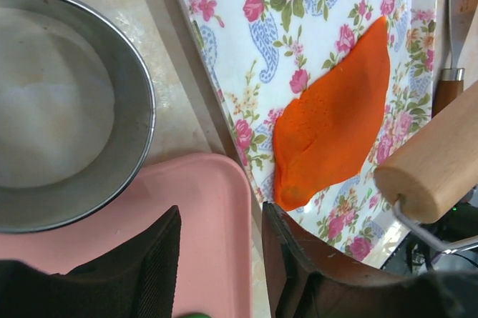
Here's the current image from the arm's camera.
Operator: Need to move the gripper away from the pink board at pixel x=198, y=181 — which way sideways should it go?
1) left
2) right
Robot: 2)
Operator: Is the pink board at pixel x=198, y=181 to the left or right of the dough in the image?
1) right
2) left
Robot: 1)
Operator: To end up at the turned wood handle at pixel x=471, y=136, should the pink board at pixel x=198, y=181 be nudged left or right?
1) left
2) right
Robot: 2)
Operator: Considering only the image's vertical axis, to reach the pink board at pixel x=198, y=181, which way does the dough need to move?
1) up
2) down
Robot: 2)
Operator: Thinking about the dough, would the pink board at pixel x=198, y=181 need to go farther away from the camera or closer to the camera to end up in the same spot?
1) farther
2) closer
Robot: 2)
